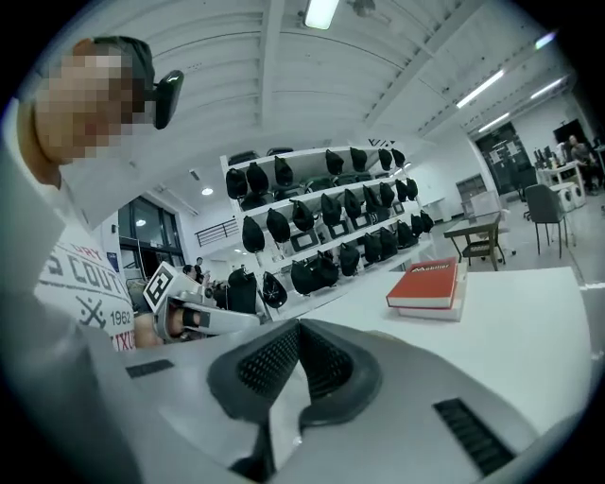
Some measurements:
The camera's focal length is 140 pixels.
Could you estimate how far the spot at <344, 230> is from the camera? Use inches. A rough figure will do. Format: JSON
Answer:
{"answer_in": 51}
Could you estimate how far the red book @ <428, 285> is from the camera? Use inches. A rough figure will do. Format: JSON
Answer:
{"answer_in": 12}
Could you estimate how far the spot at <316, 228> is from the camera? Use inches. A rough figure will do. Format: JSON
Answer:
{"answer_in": 50}
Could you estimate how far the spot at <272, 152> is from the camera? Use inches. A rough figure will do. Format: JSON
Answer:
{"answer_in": 46}
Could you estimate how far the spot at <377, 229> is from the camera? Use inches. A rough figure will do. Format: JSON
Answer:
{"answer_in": 46}
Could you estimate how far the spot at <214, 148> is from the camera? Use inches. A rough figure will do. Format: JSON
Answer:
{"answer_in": 61}
